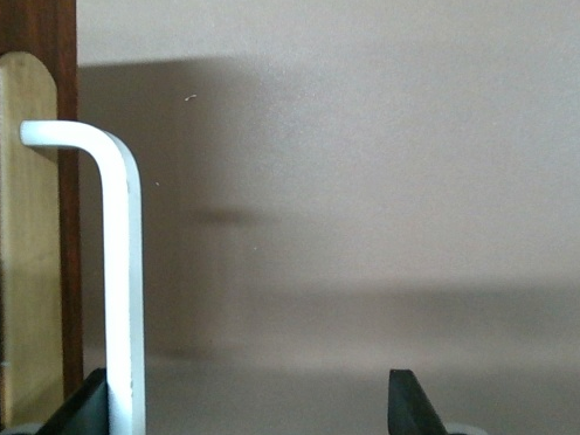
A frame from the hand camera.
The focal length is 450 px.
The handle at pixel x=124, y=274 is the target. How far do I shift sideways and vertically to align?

4 cm left and 5 cm up.

